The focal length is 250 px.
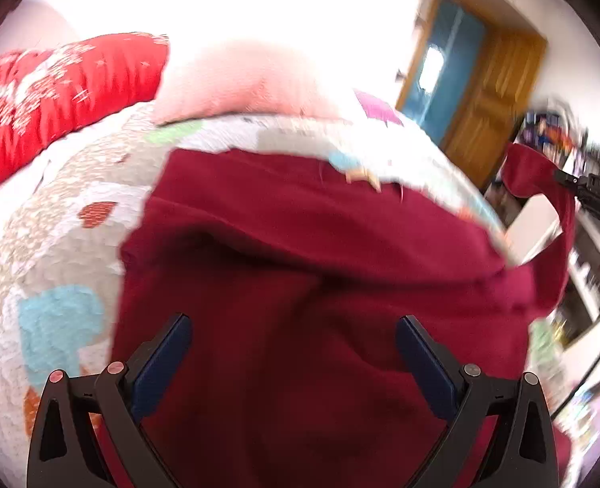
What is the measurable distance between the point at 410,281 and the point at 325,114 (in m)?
0.385

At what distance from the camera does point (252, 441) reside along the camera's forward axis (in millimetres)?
81

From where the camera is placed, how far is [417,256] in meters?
0.191

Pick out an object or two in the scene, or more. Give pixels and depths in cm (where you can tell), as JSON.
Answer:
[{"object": "quilted bed", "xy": [57, 230]}, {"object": "maroon sweater", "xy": [297, 309], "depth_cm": 13.5}]

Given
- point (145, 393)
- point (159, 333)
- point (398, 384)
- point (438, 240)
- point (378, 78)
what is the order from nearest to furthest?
point (145, 393) < point (159, 333) < point (398, 384) < point (438, 240) < point (378, 78)

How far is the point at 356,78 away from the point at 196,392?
2064 millimetres

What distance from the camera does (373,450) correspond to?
0.084 metres

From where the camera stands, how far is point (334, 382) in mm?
109

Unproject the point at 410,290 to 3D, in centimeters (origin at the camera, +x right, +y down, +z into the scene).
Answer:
(8.4, 3.5, 17.2)

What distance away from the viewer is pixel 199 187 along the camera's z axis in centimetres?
18.4

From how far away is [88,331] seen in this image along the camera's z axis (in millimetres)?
106

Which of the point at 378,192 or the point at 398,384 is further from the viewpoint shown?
the point at 378,192

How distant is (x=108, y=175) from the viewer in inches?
8.48

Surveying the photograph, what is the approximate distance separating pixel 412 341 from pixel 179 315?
10.0cm

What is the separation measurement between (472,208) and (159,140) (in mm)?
504

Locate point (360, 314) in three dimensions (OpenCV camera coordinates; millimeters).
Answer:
(36, 42, 141)

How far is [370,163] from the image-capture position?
1.160 feet

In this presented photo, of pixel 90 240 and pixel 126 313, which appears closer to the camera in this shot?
pixel 126 313
